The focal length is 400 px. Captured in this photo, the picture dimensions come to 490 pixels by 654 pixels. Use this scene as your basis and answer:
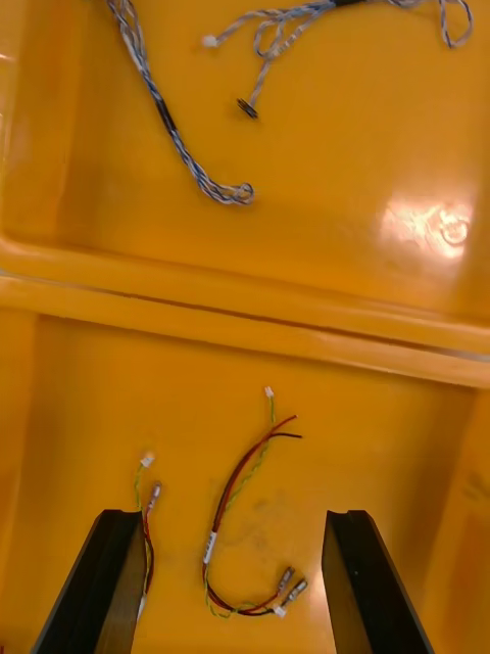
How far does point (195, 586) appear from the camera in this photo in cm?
28.2

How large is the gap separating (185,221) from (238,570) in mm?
244

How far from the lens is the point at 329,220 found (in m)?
0.261

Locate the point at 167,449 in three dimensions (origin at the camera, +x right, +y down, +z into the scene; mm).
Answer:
(-46, 82, 269)

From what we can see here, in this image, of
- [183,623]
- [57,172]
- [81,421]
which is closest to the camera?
[57,172]

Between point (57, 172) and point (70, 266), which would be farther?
point (57, 172)

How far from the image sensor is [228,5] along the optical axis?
0.239 metres

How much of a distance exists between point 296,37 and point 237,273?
0.148 m

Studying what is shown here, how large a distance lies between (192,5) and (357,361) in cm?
22.9

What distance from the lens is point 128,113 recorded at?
0.242 m

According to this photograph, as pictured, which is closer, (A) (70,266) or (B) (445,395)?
(A) (70,266)

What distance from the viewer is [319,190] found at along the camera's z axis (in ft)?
0.845

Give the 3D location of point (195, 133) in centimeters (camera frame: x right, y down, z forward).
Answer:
(-2.5, -11.9, 24.6)

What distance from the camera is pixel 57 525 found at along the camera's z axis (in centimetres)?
26.8

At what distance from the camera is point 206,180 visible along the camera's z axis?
246mm

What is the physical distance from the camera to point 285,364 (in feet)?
0.887

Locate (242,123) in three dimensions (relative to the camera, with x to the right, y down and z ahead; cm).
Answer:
(0.4, -12.6, 24.8)

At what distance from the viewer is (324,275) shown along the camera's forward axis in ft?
0.869

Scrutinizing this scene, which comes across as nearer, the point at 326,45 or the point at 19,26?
the point at 19,26

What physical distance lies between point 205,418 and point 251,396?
0.111 feet

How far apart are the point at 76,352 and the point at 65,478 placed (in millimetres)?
85

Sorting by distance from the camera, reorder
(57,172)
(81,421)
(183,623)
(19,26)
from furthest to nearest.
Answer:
(183,623), (81,421), (57,172), (19,26)

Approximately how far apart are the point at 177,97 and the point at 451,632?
39.5cm
